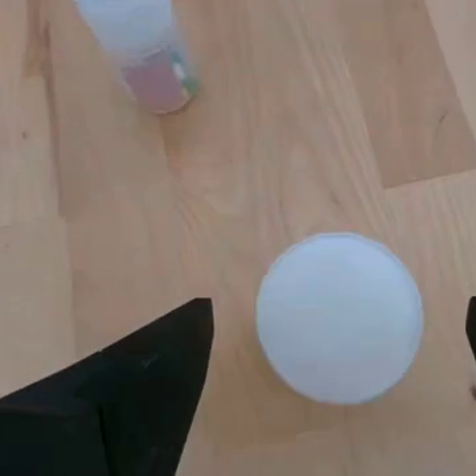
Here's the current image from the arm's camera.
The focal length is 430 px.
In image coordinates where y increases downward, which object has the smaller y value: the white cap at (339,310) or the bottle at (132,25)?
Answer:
The bottle
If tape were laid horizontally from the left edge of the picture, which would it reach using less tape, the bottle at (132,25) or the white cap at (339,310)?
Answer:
The bottle
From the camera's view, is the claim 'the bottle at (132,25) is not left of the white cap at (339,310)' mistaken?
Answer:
Yes
